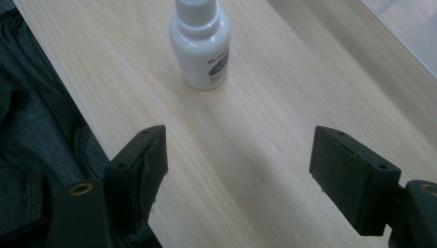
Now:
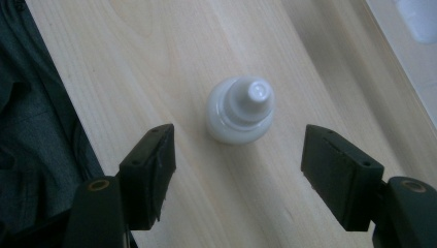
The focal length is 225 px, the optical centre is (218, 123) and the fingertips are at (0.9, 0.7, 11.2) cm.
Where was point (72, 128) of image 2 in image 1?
[71, 132]
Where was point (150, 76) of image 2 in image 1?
[128, 44]
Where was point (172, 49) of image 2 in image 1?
[145, 18]
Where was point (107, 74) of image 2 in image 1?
[90, 49]
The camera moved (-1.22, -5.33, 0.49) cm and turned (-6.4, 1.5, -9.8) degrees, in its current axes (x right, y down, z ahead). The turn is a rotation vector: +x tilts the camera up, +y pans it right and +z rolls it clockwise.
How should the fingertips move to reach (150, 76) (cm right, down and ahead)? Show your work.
Same point in image 1: (128, 44)
Lens distortion: small
Corrected for the turn = (128, 44) rotated by (6.4, -1.5, 9.8) degrees = (134, -2)
Shift in y = -2 - 76 = -78 px
Pixels from centre = -2 - 123 = -125 px
Depth = (focal length · move down - pixels from centre · move ahead) / shift = (225 · (-5.33) - (-125) · 0.49) / (-78) = (-1199.25 - (-61.25)) / (-78) = -1138 / (-78) = 14.6 cm
Right of the camera = (x - centre x) · depth / focal length = (150 - 218) · 14.6 / 225 = -4.4 cm
Down from the camera = (y - centre y) · depth / focal length = (76 - 123) · 14.6 / 225 = -3.0 cm
Offset = (right, down, depth) - fingertips = (-4.4, -3.0, 14.6) - (0.9, 0.7, 11.2) = (-5.3, -3.7, 3.4) cm
Between the fingers? no
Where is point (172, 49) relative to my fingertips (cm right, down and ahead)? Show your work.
Same point in image 1: (145, 18)
Lens distortion: small
Corrected for the turn = (145, 18) rotated by (6.4, -1.5, 9.8) degrees = (156, -28)
Shift in y = -28 - 49 = -77 px
Pixels from centre = -28 - 123 = -151 px
Depth = (focal length · move down - pixels from centre · move ahead) / shift = (225 · (-5.33) - (-151) · 0.49) / (-77) = (-1199.25 - (-73.99)) / (-77) = -1125.26 / (-77) = 14.6 cm
Right of the camera = (x - centre x) · depth / focal length = (172 - 218) · 14.6 / 225 = -3.0 cm
Down from the camera = (y - centre y) · depth / focal length = (49 - 123) · 14.6 / 225 = -4.8 cm
Offset = (right, down, depth) - fingertips = (-3.0, -4.8, 14.6) - (0.9, 0.7, 11.2) = (-3.9, -5.5, 3.4) cm
Between the fingers? no
